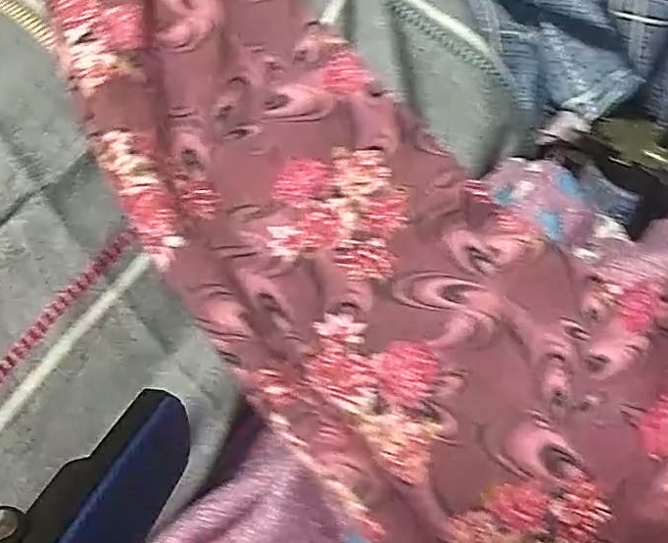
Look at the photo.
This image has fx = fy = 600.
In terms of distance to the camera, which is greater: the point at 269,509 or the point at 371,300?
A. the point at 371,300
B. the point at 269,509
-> A
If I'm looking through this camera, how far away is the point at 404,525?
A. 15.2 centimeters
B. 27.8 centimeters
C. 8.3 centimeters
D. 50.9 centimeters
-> A
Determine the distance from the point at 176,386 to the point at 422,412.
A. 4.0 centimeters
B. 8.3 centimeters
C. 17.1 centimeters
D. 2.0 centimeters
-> B
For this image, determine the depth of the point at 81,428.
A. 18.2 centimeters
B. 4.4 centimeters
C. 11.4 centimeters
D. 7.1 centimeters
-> A
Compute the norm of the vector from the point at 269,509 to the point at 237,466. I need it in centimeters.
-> 2.0 centimeters
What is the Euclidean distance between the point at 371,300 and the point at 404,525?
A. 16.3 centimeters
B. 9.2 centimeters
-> B
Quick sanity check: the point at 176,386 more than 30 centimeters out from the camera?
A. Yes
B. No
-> B
